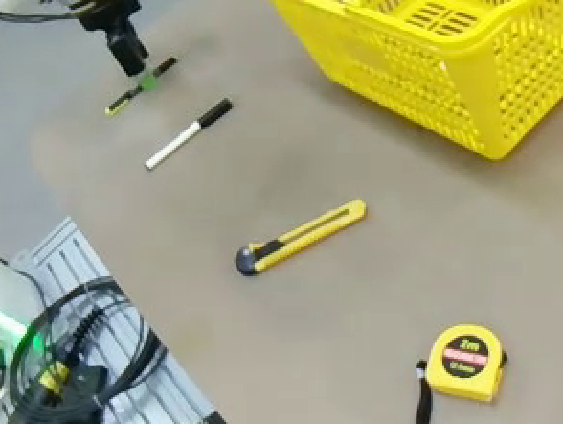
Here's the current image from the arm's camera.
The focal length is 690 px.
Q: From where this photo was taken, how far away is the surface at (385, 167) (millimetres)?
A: I'd estimate 721 millimetres.
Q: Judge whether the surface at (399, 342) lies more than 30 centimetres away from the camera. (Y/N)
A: Y
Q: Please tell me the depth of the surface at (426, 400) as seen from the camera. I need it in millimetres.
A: It's roughly 536 millimetres from the lens.
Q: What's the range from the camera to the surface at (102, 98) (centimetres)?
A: Estimated at 106.3 centimetres.
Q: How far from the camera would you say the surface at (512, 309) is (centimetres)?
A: It's 55.8 centimetres away.
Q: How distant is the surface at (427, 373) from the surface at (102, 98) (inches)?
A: roughly 28.7 inches
